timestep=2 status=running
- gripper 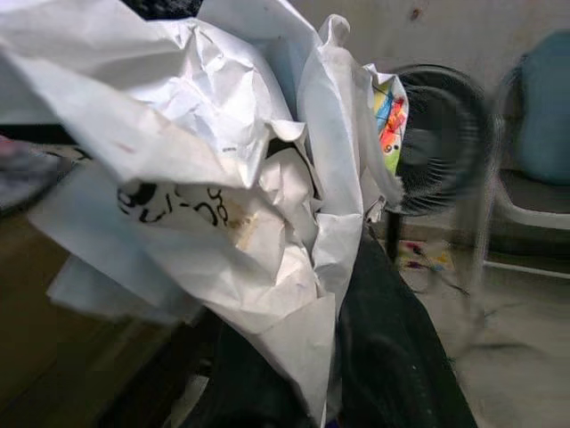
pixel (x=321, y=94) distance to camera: 7cm
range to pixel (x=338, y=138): 7cm
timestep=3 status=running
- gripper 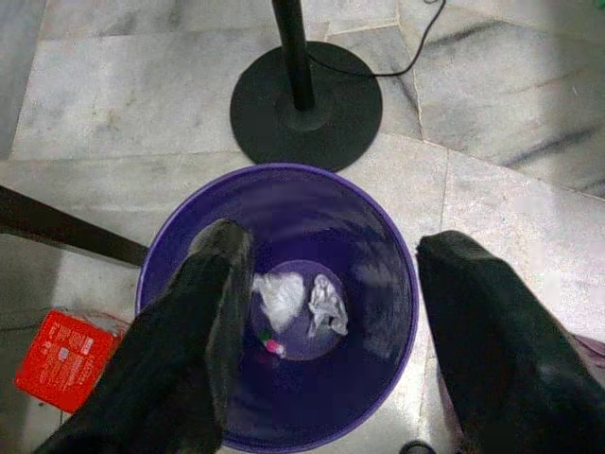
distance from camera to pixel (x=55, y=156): 75cm
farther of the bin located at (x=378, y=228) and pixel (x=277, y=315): pixel (x=277, y=315)
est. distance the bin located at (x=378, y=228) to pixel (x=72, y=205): 60cm
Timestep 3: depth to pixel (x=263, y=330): 61cm
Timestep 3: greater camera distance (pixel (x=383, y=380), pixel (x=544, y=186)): pixel (x=544, y=186)
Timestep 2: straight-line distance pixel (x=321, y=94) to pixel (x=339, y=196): 2cm
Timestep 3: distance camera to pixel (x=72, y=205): 72cm
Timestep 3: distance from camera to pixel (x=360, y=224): 43cm
